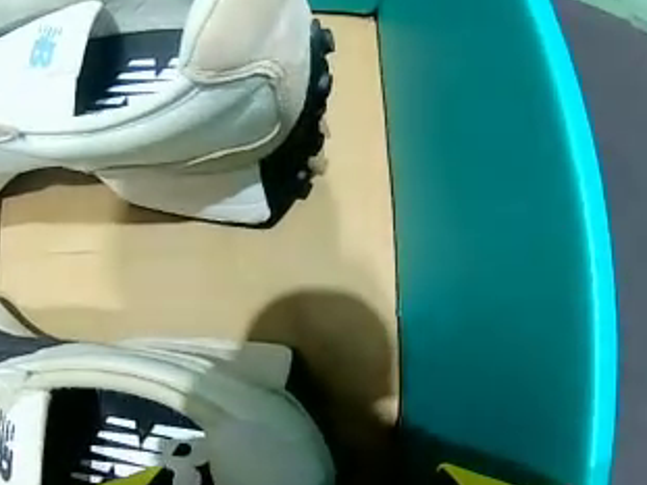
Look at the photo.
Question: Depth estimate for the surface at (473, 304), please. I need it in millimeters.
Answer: 129 millimeters

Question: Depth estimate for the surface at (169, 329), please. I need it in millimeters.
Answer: 192 millimeters

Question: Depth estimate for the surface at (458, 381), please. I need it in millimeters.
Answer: 136 millimeters

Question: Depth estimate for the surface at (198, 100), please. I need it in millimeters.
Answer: 117 millimeters

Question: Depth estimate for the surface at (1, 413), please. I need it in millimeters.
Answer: 98 millimeters

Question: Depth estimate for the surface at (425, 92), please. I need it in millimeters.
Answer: 168 millimeters

